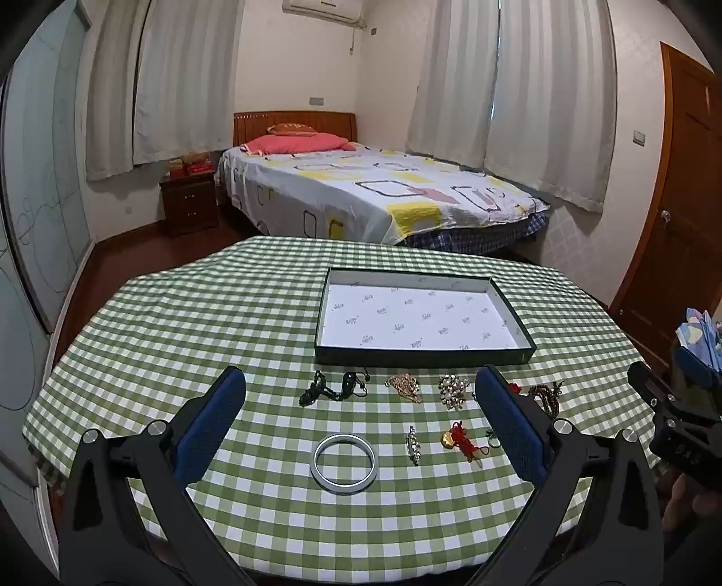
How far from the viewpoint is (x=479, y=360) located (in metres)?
0.364

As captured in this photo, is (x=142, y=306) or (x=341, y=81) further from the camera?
(x=341, y=81)

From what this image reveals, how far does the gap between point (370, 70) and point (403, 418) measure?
319.8 cm

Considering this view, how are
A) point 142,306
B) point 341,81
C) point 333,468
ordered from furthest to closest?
point 341,81 > point 142,306 > point 333,468

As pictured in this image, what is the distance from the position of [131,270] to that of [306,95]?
2277 mm

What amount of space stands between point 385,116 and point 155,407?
2.908 m

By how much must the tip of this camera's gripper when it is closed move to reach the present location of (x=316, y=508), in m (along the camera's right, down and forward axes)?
(-0.042, 0.171, 0.070)

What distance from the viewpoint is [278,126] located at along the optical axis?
206.2 cm

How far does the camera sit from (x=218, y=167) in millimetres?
2051

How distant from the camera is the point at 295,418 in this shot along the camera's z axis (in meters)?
0.289

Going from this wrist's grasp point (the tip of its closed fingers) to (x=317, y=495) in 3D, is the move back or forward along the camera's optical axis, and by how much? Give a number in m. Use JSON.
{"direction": "forward", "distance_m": 0.083}

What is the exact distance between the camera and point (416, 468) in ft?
0.802

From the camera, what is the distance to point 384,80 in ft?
7.283

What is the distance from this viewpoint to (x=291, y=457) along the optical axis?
24.6 centimetres

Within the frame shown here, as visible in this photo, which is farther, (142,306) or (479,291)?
(479,291)

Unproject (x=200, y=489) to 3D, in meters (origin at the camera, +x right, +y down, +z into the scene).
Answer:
(-0.162, 0.201, 0.191)

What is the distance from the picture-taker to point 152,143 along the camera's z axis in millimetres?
1511

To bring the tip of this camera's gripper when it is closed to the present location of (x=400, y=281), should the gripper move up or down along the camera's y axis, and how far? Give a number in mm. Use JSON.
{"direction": "up", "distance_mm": 53}

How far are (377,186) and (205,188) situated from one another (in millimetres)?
1604

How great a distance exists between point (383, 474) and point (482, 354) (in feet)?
0.695

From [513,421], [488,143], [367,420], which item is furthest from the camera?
[488,143]

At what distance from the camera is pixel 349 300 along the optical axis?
489mm

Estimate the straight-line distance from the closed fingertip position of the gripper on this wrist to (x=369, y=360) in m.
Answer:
0.234

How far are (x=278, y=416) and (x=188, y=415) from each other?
0.796 feet

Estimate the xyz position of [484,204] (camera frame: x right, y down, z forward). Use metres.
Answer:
(0.574, -0.401, 1.159)

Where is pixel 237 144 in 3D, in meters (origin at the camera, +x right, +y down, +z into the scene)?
(-1.104, -1.301, 2.056)

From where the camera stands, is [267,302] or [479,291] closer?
[267,302]
